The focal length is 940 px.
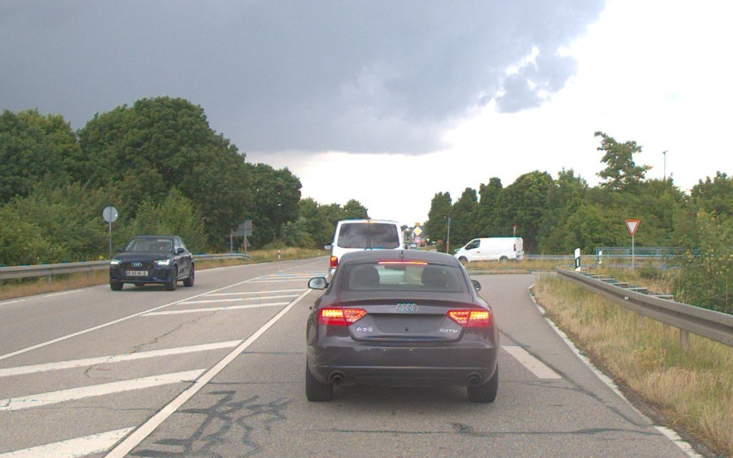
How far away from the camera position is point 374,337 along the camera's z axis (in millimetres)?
8023

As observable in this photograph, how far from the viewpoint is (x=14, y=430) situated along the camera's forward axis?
7.54 m

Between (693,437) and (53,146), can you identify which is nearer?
(693,437)

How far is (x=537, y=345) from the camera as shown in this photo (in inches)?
542

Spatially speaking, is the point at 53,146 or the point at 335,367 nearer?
the point at 335,367

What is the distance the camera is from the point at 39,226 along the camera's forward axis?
115 ft

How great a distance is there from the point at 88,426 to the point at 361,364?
229cm

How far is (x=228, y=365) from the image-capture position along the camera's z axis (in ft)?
37.5

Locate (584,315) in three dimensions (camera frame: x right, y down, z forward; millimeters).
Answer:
(3866, 1463, 16441)

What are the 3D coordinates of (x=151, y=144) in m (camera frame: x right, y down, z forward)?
(-16.31, -6.09, 71.77)

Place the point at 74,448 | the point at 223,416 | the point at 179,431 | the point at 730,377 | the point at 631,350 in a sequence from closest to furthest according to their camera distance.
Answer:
the point at 74,448, the point at 179,431, the point at 223,416, the point at 730,377, the point at 631,350

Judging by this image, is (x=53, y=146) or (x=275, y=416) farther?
(x=53, y=146)

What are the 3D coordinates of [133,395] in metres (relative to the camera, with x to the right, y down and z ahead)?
(-2.26, 1.54, 9.17)

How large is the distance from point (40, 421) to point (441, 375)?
133 inches

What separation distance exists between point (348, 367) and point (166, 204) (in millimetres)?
51821

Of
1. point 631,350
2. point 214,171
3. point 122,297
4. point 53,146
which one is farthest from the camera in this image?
point 214,171

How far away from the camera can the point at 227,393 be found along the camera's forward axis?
9.35m

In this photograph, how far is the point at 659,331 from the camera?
1205 cm

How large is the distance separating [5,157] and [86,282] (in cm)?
3450

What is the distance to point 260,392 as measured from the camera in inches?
373

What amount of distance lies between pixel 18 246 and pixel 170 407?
22.2m

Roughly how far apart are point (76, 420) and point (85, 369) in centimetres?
315

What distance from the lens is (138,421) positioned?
26.0 ft
